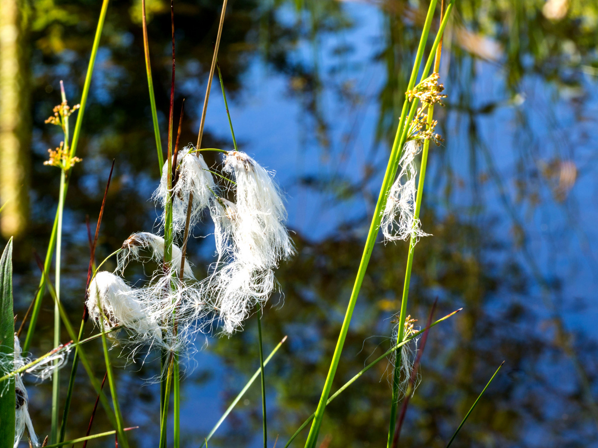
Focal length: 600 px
For a two-finger grasp, how wide is the yellow flower cluster at pixel (425,100)? Reply in plain English.
roughly 0.010 m

Among the yellow flower cluster at pixel (425,100) and the clump of white fluff at pixel (248,241), which one is larger lengthwise? Reply in plain English.
The clump of white fluff wins.

What's the actual width across the clump of white fluff at pixel (248,241)? Reply in plain English.
I'd estimate 0.025 m.

Say how far the clump of white fluff at pixel (248,241) is from the slender green reed at pixel (412,243). Reply in plain English.
~0.051 m

